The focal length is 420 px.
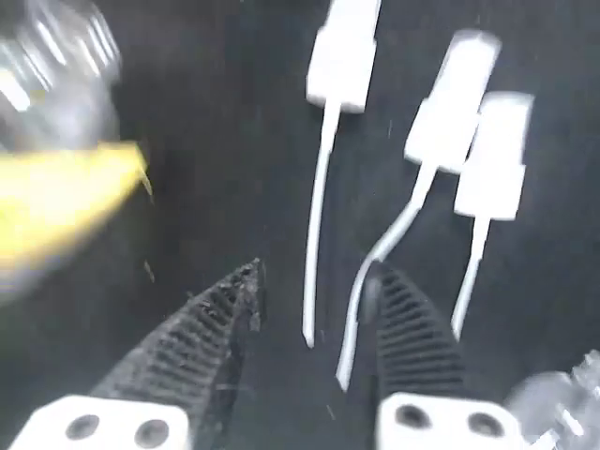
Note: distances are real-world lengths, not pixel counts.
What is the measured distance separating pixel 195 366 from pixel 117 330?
0.411 feet

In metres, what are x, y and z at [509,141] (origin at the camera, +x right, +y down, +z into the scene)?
(0.080, -0.029, 0.157)

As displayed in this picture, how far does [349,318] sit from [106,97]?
13.7cm

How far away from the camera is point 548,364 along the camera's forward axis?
19.2 centimetres

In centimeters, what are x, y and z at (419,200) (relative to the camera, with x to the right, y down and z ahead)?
(5.2, -0.8, 17.7)

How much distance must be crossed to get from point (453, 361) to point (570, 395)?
117 millimetres

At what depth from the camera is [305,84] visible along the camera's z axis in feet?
0.552

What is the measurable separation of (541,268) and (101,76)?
0.199 metres

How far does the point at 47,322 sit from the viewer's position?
0.191 metres

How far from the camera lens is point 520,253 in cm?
18.1

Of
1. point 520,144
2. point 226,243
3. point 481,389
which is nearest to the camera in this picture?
point 481,389

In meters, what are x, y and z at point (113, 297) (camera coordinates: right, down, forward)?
(-0.080, 0.034, 0.188)

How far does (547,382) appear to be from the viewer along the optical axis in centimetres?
18.4

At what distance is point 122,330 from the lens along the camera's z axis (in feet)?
0.628

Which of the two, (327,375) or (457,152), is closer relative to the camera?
(457,152)

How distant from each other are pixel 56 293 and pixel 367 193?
5.63 inches

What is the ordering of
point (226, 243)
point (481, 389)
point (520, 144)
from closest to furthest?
point (481, 389), point (520, 144), point (226, 243)

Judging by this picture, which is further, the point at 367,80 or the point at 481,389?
the point at 367,80

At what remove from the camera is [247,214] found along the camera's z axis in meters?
0.180

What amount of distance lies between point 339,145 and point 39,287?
5.70 inches

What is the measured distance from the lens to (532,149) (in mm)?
172

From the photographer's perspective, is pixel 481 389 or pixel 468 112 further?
pixel 468 112

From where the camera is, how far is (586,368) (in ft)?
0.582
